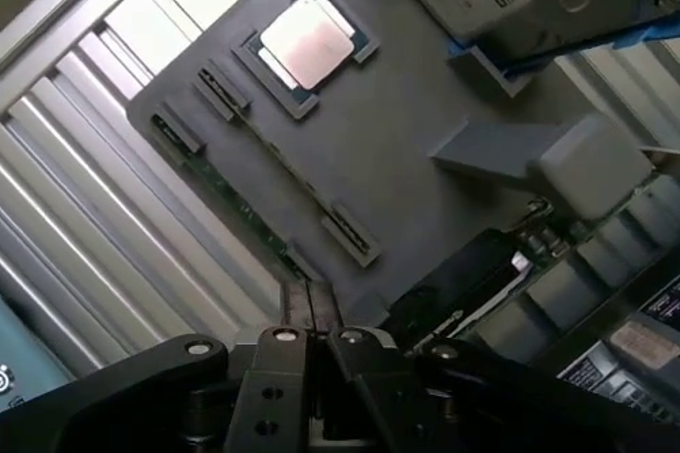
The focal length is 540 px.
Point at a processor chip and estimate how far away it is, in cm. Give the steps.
Position in the image: (306, 40)
Opposite edges: (284, 13), (335, 67)
Size in the image = sqrt((335 - 284)^2 + (67 - 13)^2) = 74 px
Actual size: about 4.1 cm
Depth = focal length * actual size / size in the image = 540 * 4.1 / 74 = 29.9 cm
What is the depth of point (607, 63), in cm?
31.8
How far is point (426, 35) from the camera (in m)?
0.311
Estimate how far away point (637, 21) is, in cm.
18.2
